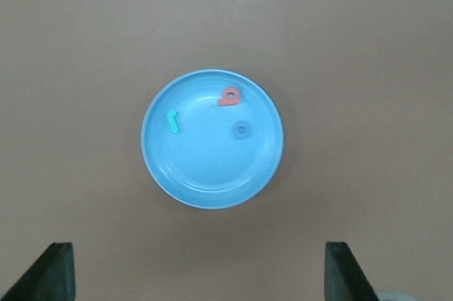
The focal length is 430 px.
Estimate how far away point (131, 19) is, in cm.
60.8
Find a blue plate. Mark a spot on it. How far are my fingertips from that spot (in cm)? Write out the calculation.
Where the fingertips would meet: at (200, 251), depth ~ 16.4 cm
Blue plate: at (213, 154), depth ~ 61.9 cm
Forward = object depth - fingertip depth = 61.9 - 16.4 = 45.5 cm
Right of the fingertips ~ -1.0 cm
Down from the fingertips ~ 3.0 cm
Straight-line distance = sqrt(forward**2 + right**2 + down**2) = sqrt(45.5**2 + (-1.0)**2 + 3.0**2) = 45.6 cm
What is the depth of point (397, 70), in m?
0.626
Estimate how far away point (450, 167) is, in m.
0.636
